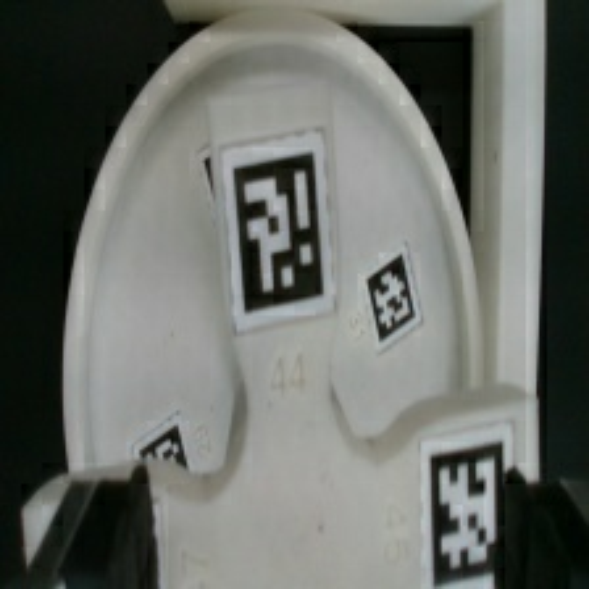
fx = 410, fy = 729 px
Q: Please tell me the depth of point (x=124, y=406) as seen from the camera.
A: 0.20 metres
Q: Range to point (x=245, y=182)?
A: 0.10 metres
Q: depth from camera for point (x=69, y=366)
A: 0.19 metres
